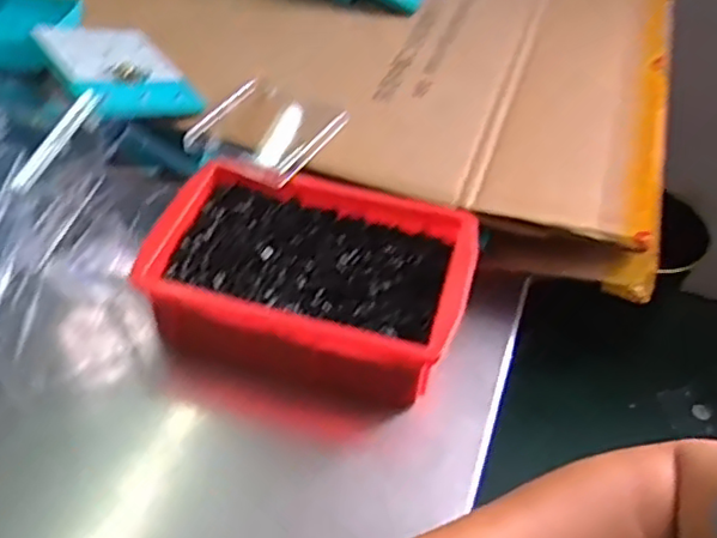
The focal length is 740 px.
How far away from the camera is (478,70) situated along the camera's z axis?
25.67 inches

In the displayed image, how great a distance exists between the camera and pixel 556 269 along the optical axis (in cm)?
52.5

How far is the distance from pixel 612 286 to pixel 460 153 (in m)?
0.149

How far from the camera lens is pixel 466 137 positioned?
0.584m

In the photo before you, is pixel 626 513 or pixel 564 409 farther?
pixel 564 409

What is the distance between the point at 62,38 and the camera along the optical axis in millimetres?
554

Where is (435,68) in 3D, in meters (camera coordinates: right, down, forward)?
(0.065, -0.174, 0.651)

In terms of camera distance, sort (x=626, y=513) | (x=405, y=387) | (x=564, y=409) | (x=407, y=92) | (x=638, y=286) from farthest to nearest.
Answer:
(x=564, y=409) > (x=407, y=92) > (x=638, y=286) > (x=405, y=387) > (x=626, y=513)

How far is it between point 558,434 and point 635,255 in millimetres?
1037

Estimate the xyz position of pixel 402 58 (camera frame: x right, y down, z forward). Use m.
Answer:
(0.038, -0.186, 0.660)

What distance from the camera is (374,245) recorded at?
0.513 meters

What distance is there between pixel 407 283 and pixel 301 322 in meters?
0.089

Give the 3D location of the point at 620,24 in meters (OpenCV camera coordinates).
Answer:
(0.253, -0.237, 0.741)

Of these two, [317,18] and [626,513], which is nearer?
[626,513]

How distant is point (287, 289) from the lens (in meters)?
0.489

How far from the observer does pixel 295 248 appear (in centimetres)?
51.8

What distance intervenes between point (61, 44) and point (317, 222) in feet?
0.772

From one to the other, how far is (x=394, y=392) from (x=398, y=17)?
39.0 centimetres

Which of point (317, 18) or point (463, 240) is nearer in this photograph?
point (463, 240)

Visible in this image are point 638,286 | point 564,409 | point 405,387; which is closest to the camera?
point 405,387

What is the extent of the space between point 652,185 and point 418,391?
0.238 metres

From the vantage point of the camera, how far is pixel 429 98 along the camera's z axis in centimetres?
61.6

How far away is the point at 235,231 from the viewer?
50.9cm
